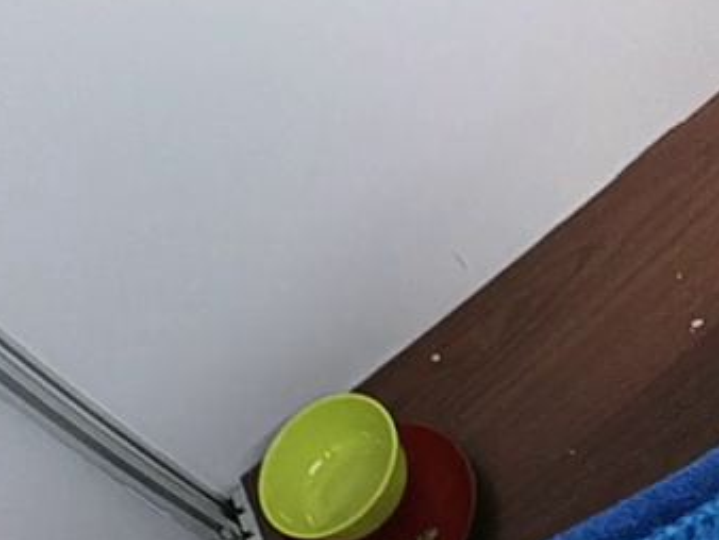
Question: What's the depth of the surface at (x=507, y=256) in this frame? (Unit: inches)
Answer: 24.1 in

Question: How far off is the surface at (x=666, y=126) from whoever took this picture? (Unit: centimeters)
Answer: 60.7 cm

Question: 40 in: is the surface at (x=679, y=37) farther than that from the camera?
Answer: No

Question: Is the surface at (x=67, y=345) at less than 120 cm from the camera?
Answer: Yes

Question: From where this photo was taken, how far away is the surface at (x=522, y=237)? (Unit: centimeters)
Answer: 60.7 cm

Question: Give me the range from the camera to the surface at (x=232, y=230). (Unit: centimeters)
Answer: 51.9 cm

